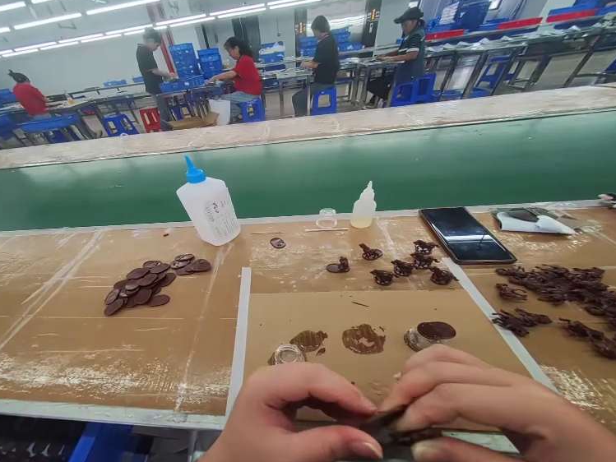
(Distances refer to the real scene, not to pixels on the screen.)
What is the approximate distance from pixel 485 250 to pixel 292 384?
15.91 inches

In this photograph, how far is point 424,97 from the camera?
4.120 m

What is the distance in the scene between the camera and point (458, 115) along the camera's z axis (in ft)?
3.751

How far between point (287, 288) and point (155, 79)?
4.066 meters

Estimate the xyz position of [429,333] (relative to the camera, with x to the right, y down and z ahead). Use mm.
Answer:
(119, 140, 289)

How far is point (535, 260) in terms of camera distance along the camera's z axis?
44.8 cm

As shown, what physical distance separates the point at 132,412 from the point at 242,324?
0.545 feet

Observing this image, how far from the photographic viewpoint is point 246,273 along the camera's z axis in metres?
0.408

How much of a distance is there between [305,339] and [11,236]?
0.765 meters

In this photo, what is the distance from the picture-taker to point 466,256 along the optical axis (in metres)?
0.447

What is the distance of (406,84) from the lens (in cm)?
358.5

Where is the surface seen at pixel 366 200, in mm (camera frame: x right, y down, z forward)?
(89, -64, 469)

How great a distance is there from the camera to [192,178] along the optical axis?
36.5 centimetres

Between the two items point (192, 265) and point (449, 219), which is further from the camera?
point (449, 219)

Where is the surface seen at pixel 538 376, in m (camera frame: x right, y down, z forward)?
(0.221, 0.192, 0.299)

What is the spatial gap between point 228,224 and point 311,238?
15.4 cm

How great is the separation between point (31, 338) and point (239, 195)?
0.550 metres

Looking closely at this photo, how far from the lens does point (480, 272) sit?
42.1 cm

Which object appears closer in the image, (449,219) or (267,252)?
(267,252)

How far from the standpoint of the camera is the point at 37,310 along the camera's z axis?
12.79 inches
